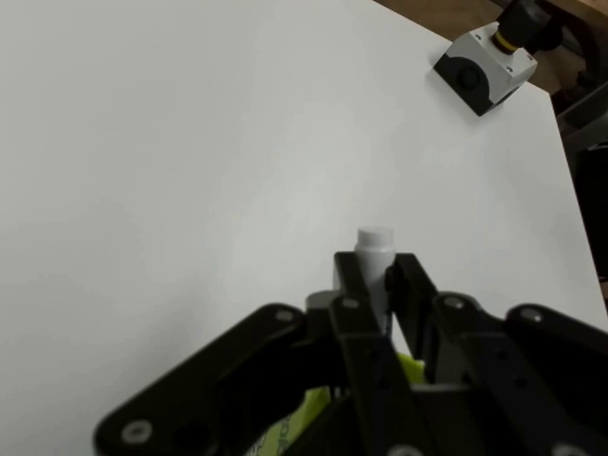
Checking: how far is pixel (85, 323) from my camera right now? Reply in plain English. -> It's about 25cm away.
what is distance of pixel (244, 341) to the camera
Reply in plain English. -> It's 11cm away.
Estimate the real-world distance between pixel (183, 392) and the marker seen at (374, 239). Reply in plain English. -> I get 10cm.
